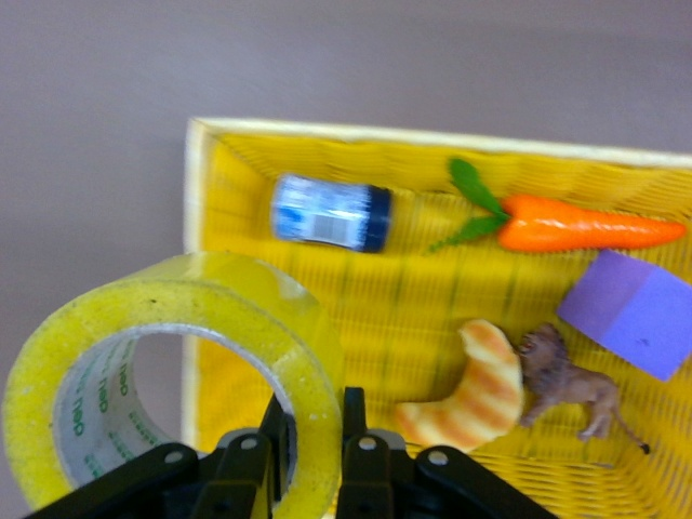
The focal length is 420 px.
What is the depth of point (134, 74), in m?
0.327
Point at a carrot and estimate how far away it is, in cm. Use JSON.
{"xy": [589, 231], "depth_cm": 29.9}
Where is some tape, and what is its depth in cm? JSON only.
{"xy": [163, 358], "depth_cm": 36.6}
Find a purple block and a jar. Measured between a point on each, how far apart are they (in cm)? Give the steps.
Purple block: at (633, 314), depth ≈ 27.6 cm
Jar: at (330, 214), depth ≈ 28.2 cm
Offset in the image plane ≈ 21.2 cm
Depth offset = 28.2 − 27.6 = 0.6 cm
Total distance = √(offset in the image plane² + depth offset²) = √(21.2² + 0.6²) = 21.2 cm
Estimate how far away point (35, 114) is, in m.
0.337
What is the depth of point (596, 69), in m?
0.310
